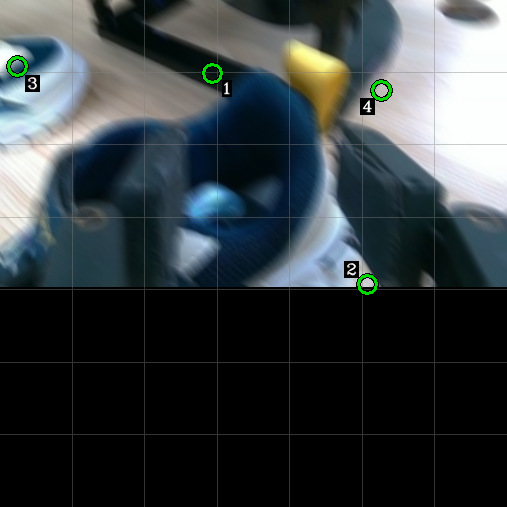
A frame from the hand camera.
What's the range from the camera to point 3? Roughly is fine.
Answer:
0.25 m
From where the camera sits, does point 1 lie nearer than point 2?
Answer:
nope
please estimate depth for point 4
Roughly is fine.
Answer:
0.29 m
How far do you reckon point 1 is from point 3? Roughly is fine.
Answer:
0.14 m
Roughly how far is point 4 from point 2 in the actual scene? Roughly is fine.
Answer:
0.16 m
